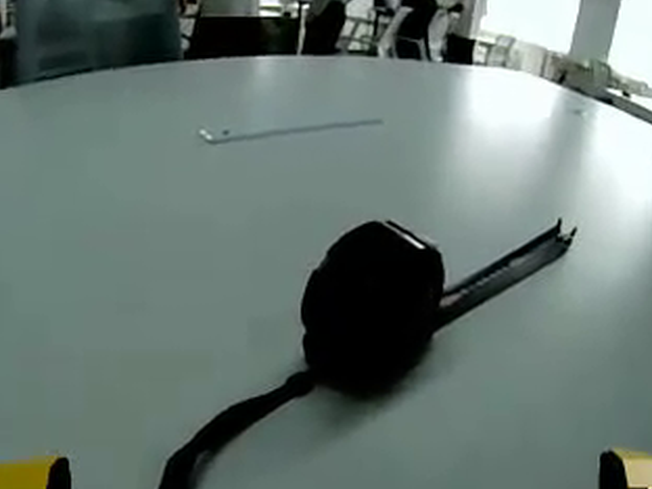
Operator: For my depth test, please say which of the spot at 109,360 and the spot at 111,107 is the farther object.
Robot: the spot at 111,107
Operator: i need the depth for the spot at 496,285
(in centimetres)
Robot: approximately 33.9 centimetres
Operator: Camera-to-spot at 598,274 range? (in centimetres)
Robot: approximately 36.5 centimetres
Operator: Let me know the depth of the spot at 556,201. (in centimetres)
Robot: approximately 49.4 centimetres
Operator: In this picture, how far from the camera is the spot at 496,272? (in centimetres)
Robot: approximately 35.3 centimetres
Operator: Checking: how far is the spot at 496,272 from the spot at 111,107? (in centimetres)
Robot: approximately 63.1 centimetres
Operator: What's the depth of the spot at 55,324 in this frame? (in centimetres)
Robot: approximately 26.0 centimetres
